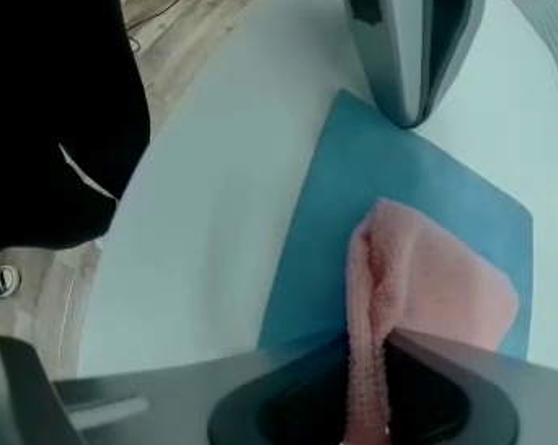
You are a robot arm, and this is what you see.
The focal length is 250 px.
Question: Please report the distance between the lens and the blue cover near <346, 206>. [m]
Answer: 0.115 metres.

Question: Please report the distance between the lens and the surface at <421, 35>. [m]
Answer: 0.082 metres.

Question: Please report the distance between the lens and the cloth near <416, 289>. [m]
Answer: 0.103 metres.

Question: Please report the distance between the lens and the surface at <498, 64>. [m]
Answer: 0.197 metres.

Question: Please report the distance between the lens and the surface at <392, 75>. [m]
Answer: 0.099 metres.

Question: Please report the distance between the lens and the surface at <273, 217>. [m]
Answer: 0.114 metres.

